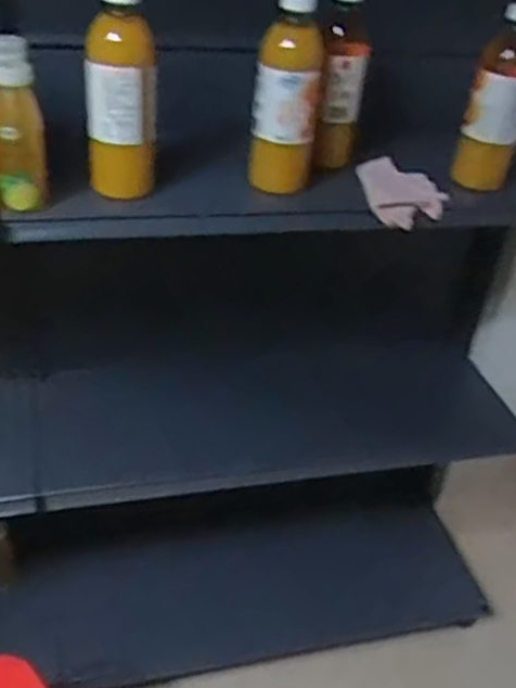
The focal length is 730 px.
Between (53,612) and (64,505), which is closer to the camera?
(64,505)

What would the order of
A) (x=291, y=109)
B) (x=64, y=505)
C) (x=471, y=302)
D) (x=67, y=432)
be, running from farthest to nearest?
(x=471, y=302), (x=67, y=432), (x=64, y=505), (x=291, y=109)

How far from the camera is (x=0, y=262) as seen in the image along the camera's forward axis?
1.24m

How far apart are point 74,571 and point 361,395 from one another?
718mm

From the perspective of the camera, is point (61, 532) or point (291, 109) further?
point (61, 532)

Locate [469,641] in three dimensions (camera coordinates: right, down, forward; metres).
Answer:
(0.478, 0.670, 1.653)

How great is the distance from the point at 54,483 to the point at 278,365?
17.97 inches

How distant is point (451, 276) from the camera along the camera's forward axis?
134.1 centimetres

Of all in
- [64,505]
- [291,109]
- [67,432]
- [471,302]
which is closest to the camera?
[291,109]

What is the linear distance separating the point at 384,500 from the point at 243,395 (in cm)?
52.6

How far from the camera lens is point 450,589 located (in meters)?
1.66

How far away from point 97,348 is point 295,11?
0.68 m

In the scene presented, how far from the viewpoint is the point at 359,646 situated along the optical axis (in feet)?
5.50

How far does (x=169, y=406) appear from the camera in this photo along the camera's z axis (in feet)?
4.36

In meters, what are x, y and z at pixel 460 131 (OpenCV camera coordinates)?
(0.291, -0.305, 1.054)

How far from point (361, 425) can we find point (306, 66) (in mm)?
669

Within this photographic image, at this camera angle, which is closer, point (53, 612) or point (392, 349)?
point (392, 349)

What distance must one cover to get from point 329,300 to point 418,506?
589 millimetres

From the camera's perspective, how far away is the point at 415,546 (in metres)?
1.67

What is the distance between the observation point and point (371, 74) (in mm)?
1038

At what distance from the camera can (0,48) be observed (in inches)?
33.95

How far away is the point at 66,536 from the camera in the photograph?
154.1 cm

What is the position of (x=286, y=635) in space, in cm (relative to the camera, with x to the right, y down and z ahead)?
(6.5, 65.9, 166.0)
